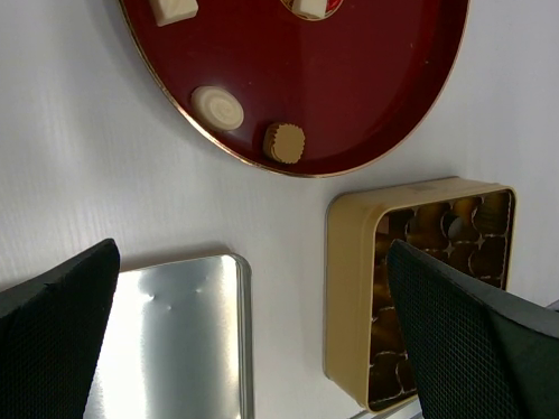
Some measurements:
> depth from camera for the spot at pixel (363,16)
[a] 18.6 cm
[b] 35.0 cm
[b] 35.0 cm
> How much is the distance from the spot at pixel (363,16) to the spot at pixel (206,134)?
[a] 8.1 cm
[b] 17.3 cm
[b] 17.3 cm
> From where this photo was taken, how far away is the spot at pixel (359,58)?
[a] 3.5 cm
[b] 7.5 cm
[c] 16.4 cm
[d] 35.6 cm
[d] 35.6 cm
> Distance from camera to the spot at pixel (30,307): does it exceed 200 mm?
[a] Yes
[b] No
[b] No
